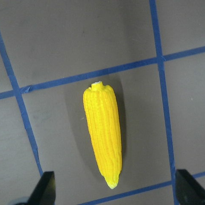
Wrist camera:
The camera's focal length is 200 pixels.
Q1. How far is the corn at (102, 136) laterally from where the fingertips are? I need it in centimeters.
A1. Left by 0.8 cm.

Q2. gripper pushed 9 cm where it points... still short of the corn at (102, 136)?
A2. Yes.

